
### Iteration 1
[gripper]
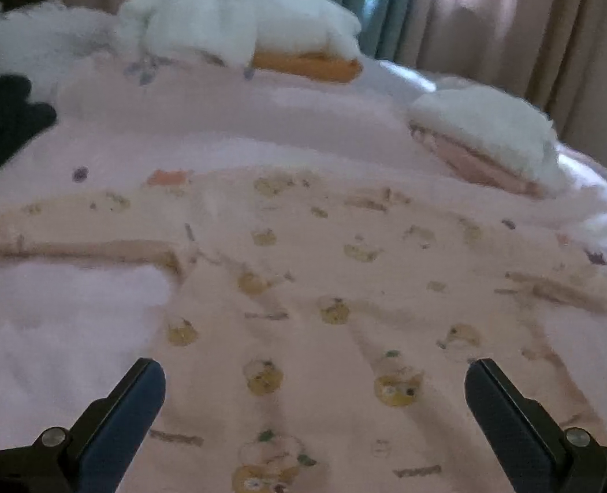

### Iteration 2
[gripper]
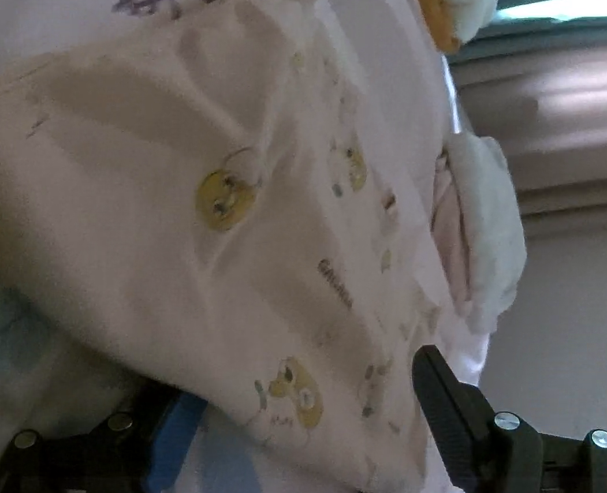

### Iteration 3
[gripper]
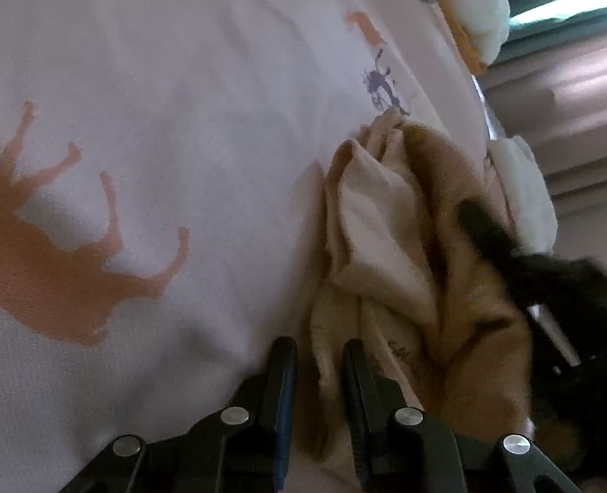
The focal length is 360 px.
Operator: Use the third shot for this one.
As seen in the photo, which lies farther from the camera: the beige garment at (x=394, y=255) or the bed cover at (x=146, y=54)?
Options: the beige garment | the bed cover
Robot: the beige garment
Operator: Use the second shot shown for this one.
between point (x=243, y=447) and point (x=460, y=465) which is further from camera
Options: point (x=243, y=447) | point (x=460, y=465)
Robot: point (x=243, y=447)
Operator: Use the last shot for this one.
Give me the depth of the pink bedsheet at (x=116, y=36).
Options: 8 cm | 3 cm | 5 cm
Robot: 8 cm
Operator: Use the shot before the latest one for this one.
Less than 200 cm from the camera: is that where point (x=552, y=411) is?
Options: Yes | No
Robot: Yes
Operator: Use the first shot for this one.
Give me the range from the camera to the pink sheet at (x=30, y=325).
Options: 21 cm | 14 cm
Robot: 21 cm
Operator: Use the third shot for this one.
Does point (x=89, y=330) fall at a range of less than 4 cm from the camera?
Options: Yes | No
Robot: No
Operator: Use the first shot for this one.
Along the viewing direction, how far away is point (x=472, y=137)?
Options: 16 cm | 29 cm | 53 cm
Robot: 53 cm
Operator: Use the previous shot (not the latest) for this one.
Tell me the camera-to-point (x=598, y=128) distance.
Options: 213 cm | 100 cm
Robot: 100 cm
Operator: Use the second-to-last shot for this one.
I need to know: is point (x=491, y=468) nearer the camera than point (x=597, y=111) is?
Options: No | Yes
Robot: Yes
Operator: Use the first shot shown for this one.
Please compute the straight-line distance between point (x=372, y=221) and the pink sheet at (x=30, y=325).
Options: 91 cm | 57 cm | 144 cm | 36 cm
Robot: 36 cm
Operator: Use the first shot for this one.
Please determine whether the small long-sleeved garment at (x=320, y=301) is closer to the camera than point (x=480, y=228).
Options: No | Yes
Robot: Yes
